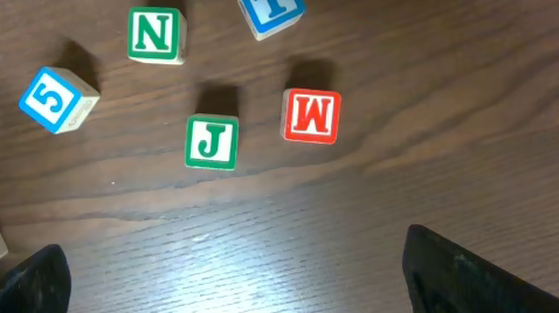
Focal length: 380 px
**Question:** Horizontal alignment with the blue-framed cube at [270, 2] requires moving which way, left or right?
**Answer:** right

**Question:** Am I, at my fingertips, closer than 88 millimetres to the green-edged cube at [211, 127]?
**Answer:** no

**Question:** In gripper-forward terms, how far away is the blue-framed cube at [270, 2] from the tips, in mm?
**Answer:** 153 millimetres

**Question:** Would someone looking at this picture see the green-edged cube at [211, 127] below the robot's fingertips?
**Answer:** no

